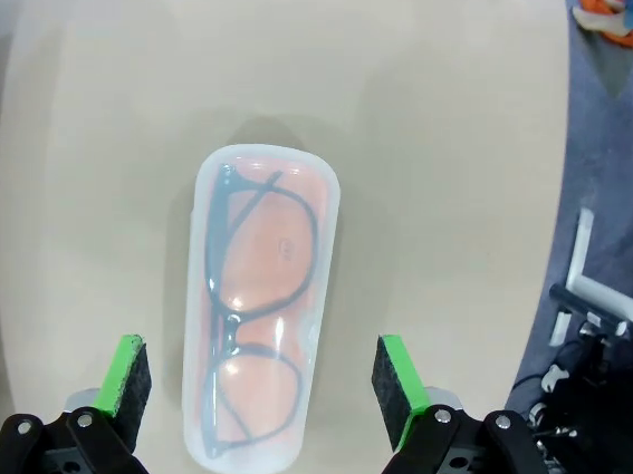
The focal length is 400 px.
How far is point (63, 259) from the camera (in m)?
0.188
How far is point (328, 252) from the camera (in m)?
0.196
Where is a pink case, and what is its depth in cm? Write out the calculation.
Pixel: (262, 302)
Edges: (186, 302), (321, 321)
Size in the image = sqrt((321 - 186)^2 + (321 - 302)^2) = 136 px
Physical size: about 6.9 cm
Depth = focal length * physical size / size in the image = 400 * 6.9 / 136 = 20.3 cm
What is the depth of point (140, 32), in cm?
16.9
